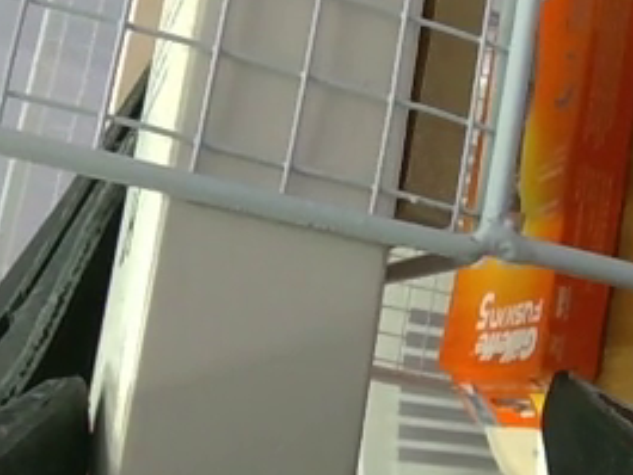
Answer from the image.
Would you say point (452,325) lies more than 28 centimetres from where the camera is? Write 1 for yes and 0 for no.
1
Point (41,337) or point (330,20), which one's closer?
point (330,20)
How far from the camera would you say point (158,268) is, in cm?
12.3
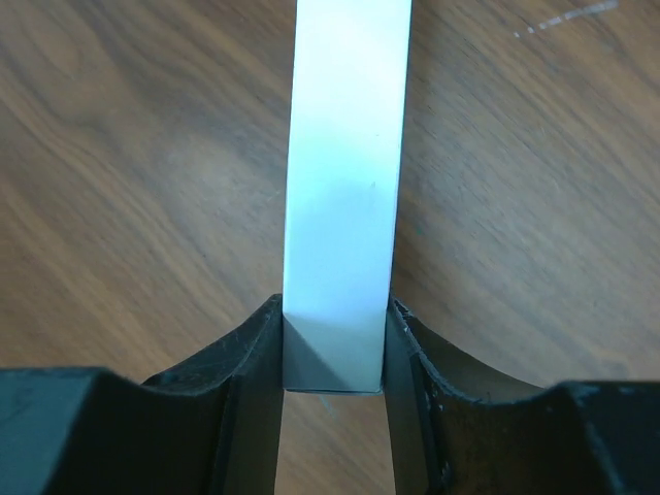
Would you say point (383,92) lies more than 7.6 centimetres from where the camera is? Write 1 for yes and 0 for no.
1
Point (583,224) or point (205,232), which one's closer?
point (583,224)
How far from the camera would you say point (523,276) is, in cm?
17.2
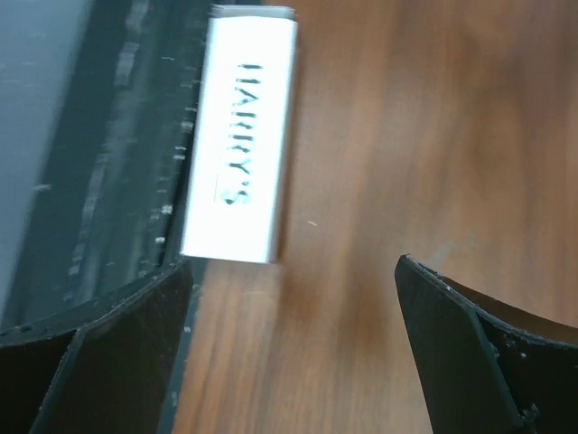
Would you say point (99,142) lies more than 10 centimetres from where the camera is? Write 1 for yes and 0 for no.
1
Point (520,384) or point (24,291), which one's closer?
point (520,384)
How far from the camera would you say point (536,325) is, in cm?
7.6
